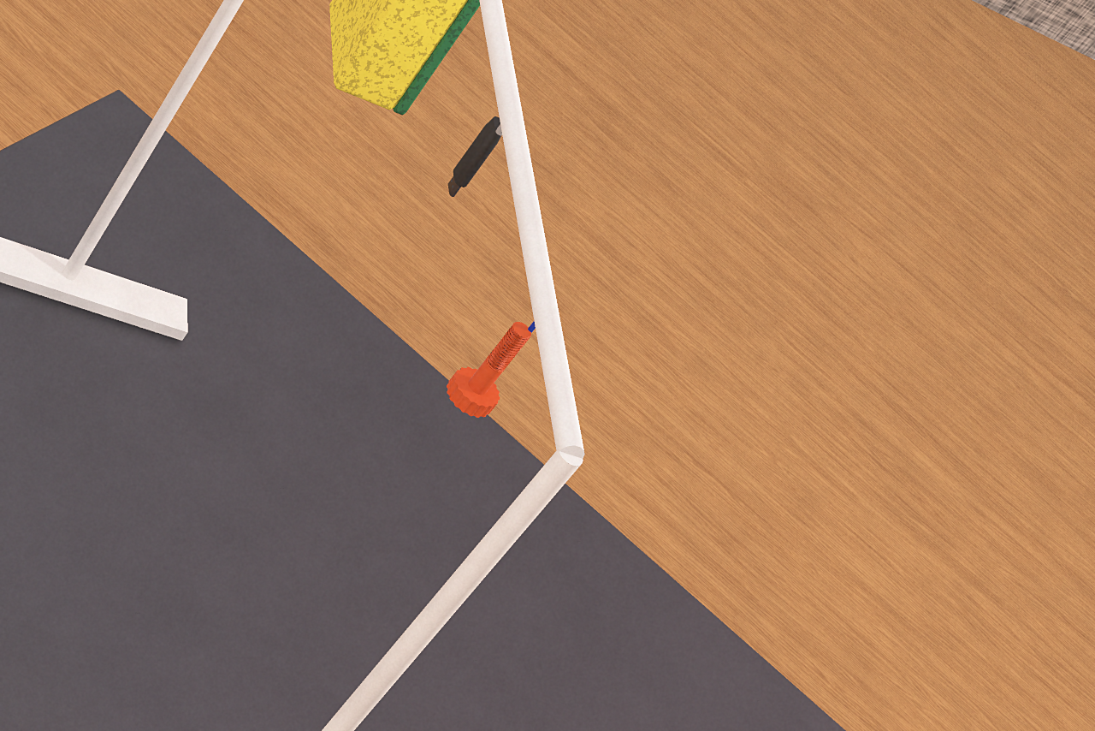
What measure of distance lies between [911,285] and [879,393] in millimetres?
317

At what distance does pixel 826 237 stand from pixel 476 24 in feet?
2.007

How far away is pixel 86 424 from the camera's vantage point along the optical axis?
4.344 feet

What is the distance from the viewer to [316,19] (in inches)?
118.20

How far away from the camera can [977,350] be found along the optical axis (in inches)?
132.97

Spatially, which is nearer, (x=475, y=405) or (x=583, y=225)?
(x=475, y=405)

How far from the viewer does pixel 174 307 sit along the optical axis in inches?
55.80

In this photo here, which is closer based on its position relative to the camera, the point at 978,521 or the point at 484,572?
the point at 484,572

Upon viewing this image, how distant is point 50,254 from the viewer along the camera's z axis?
4.553 feet

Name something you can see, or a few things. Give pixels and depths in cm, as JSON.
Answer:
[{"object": "plug", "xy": [475, 157], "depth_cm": 89.6}]

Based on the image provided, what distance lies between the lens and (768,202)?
3.335m

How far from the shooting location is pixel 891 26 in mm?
4007

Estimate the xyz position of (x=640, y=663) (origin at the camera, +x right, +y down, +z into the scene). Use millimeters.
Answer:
(60, 192, 1449)

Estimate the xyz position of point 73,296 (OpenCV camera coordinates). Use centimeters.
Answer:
(-28.9, -4.2, 137.8)

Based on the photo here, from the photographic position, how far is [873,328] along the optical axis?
3.254m

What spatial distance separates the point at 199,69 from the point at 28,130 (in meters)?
1.305

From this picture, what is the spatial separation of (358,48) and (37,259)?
40.7cm

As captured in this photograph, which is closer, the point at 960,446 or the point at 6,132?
the point at 6,132
